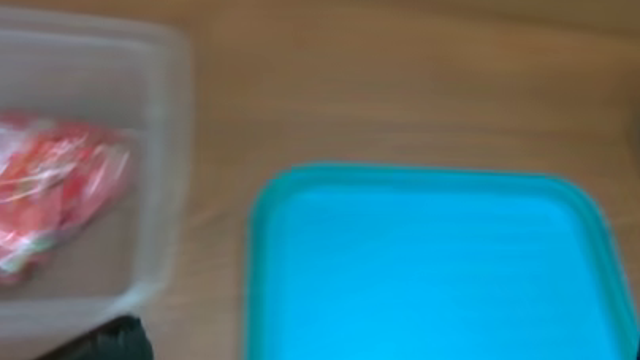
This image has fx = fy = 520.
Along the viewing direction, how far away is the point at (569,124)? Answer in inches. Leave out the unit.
20.0
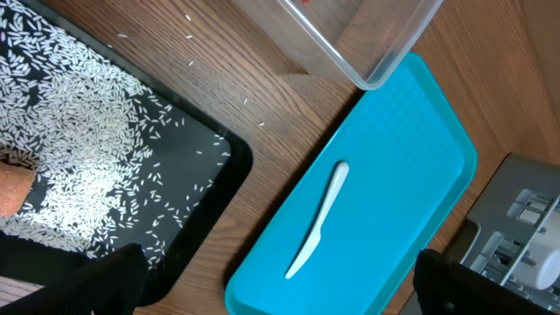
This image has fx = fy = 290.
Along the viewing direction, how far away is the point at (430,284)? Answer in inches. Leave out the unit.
3.4
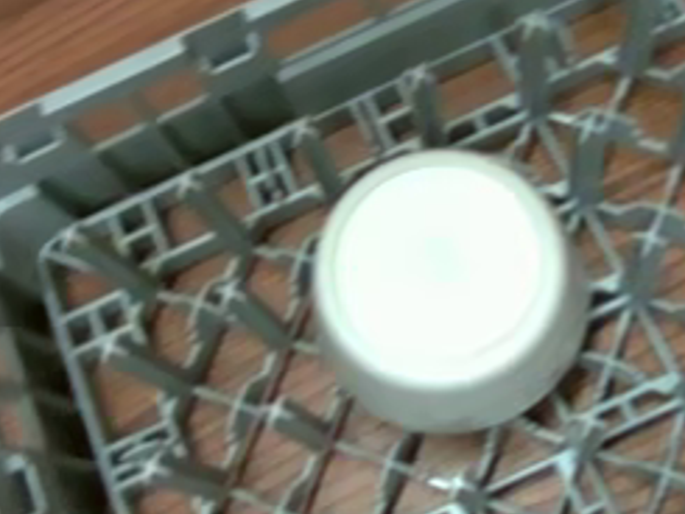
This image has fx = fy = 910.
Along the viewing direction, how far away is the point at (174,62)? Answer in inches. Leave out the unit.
15.7
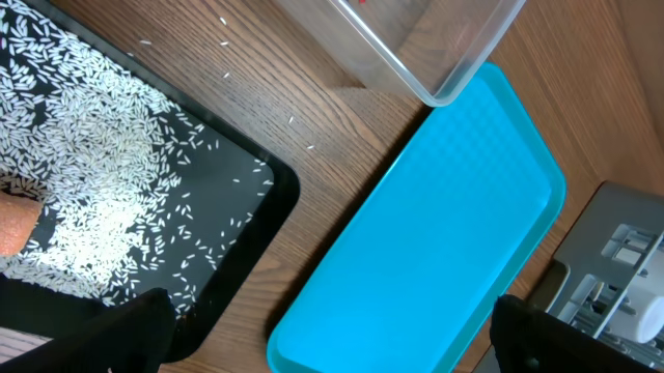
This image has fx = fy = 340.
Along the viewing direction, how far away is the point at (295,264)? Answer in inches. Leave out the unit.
13.5
